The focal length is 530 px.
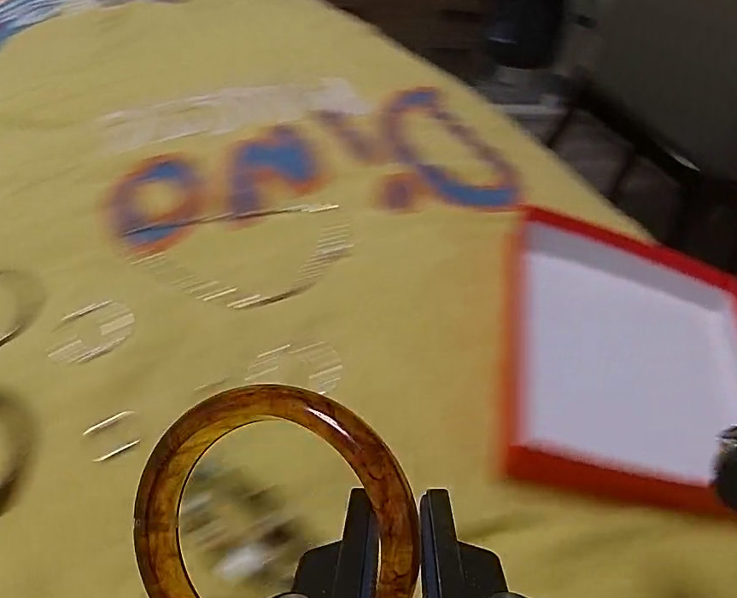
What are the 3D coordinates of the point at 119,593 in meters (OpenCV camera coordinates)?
(-0.114, 0.126, 0.188)

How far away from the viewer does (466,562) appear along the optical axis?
0.280ft

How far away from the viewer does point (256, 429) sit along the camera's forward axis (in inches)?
10.27

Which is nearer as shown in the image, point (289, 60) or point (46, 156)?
point (46, 156)

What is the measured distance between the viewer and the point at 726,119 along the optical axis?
74.0 cm

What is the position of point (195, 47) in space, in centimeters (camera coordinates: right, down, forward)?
(-23.4, -34.6, 62.9)

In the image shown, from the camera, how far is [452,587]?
0.08 m

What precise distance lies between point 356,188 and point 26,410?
28.3 cm

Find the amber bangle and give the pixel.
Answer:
[273, 505]

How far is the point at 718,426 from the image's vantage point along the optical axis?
0.997 ft

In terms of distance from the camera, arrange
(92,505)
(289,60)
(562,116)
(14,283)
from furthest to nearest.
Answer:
(562,116), (289,60), (14,283), (92,505)

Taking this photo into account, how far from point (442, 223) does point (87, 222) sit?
268mm

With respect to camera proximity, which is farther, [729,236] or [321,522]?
[729,236]

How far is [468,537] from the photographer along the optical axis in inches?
9.19

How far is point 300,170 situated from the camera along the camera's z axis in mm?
415

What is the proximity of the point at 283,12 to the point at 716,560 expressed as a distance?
92.5 cm

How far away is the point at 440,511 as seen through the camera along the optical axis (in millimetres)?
101

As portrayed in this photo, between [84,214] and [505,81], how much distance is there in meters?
1.85
